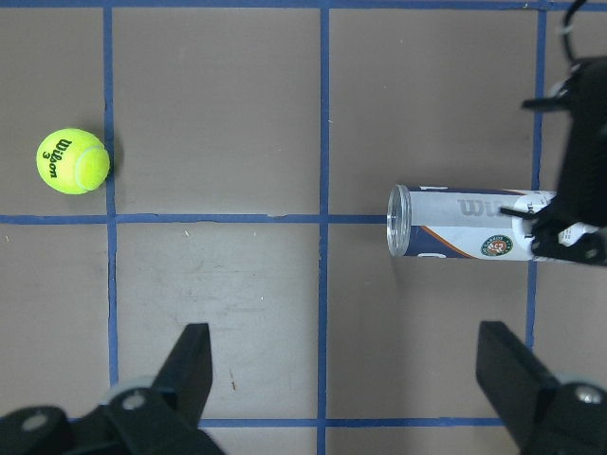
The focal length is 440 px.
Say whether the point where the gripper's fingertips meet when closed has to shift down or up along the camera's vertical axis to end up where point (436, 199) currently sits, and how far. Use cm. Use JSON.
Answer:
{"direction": "up", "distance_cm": 6.4}

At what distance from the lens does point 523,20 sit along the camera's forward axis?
493 millimetres

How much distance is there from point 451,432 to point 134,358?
378 millimetres

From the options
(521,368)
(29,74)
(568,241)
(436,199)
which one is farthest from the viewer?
(29,74)

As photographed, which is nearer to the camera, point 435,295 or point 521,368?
point 521,368

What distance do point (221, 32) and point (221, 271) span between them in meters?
0.266

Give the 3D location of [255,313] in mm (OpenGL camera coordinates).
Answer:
(-64, -100, -507)

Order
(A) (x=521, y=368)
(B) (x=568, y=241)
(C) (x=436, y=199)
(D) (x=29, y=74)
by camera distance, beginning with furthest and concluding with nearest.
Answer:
(D) (x=29, y=74) → (C) (x=436, y=199) → (B) (x=568, y=241) → (A) (x=521, y=368)

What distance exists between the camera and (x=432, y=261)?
50.7 centimetres

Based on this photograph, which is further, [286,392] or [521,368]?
[286,392]

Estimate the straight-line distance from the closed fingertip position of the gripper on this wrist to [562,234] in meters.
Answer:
0.254

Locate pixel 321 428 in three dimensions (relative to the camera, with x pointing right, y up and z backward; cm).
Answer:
(1.1, -23.6, -51.4)

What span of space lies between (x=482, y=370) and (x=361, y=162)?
0.378 m

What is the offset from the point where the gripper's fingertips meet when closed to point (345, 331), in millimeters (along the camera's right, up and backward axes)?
(28, -83, -350)

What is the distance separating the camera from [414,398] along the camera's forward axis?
51.4 centimetres

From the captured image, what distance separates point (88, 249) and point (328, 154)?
0.956 feet

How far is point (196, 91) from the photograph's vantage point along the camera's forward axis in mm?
492

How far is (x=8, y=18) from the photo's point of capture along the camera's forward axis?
0.484m

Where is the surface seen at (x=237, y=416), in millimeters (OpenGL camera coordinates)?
(-85, -221, -513)

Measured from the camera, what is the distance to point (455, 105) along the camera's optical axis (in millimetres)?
497

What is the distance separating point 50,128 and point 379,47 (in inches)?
14.82

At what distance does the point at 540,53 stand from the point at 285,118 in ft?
0.967

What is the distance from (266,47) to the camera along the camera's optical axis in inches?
19.32

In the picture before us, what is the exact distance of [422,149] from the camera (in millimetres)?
500

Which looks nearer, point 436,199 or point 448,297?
point 436,199

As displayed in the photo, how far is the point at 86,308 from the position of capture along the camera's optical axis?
1.654 feet

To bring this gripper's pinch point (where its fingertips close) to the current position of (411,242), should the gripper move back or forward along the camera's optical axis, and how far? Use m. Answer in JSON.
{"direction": "forward", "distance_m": 0.275}
